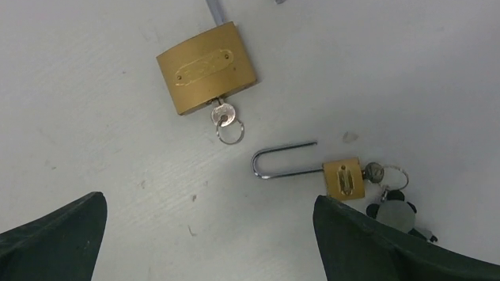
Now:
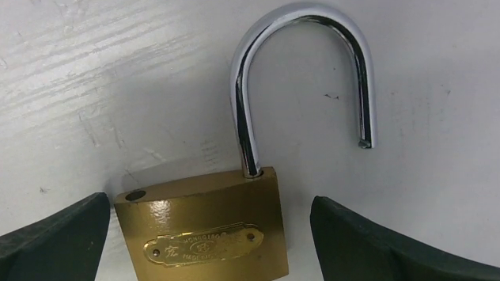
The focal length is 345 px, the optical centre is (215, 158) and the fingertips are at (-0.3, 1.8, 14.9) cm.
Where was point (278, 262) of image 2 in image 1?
[247, 71]
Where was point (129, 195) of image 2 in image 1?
[162, 53]
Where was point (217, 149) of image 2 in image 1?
[205, 25]
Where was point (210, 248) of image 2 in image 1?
[206, 67]
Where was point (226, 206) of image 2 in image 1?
[209, 40]
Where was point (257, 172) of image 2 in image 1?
[223, 23]
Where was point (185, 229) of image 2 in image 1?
[192, 59]
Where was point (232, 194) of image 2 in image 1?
[211, 33]
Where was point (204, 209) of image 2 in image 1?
[198, 44]
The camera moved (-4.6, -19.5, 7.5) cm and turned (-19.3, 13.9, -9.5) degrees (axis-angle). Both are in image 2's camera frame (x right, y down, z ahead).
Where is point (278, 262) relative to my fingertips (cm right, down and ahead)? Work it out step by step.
Match in image 1: (247, 71)
Lens distortion: small
Corrected for the turn = (247, 71) rotated by (19.3, -13.9, 9.5) degrees = (188, -70)
Parallax in y = -70 - 262 = -332 px
Pixels from centre = -70 - 158 = -228 px
Depth = (focal length * move down - pixels from centre * move ahead) / parallax = (345 * (-19.5) - (-228) * 7.5) / (-332) = (-6727.5 - (-1710)) / (-332) = -5017.5 / (-332) = 15.1 cm
Right of the camera = (x - centre x) * depth / focal length = (278 - 215) * 15.1 / 345 = 2.8 cm
Down from the camera = (y - centre y) * depth / focal length = (262 - 158) * 15.1 / 345 = 4.6 cm
Offset = (right, down, depth) - fingertips = (2.8, 4.6, 15.1) - (-0.3, 1.8, 14.9) = (3.1, 2.8, 0.2) cm
Is that point where the fingertips would close? no
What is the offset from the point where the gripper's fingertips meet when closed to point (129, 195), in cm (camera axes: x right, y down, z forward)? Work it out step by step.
Match in image 1: (162, 53)
Lens distortion: small
Corrected for the turn = (162, 53) rotated by (19.3, -13.9, 9.5) degrees = (86, -128)
Parallax in y = -128 - 195 = -323 px
Pixels from centre = -128 - 158 = -286 px
Depth = (focal length * move down - pixels from centre * move ahead) / parallax = (345 * (-19.5) - (-286) * 7.5) / (-323) = (-6727.5 - (-2145)) / (-323) = -4582.5 / (-323) = 14.2 cm
Right of the camera = (x - centre x) * depth / focal length = (129 - 215) * 14.2 / 345 = -3.5 cm
Down from the camera = (y - centre y) * depth / focal length = (195 - 158) * 14.2 / 345 = 1.5 cm
Offset = (right, down, depth) - fingertips = (-3.5, 1.5, 14.2) - (-0.3, 1.8, 14.9) = (-3.2, -0.3, -0.7) cm
Is that point where the fingertips would close? maybe
